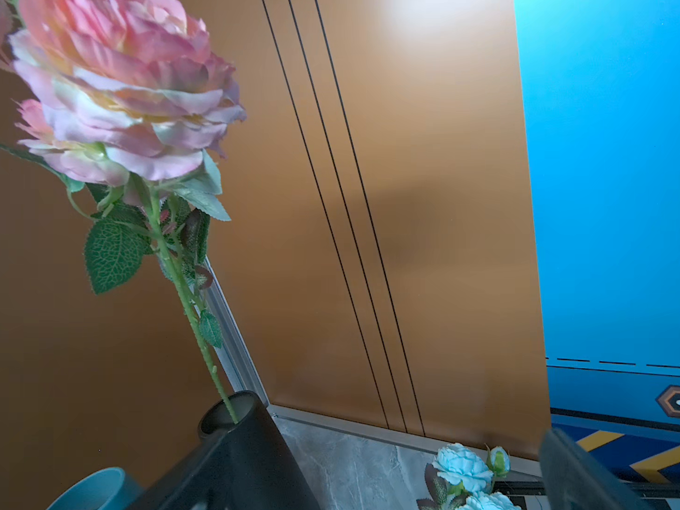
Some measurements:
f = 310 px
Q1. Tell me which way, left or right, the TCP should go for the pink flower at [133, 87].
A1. left

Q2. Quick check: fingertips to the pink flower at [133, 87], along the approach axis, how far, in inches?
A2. 2.4

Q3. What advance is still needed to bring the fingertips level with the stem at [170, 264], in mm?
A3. 136

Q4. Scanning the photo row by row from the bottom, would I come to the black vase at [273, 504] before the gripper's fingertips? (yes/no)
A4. yes

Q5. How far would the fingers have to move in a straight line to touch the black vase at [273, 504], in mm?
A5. 366

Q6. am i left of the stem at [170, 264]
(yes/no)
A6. no

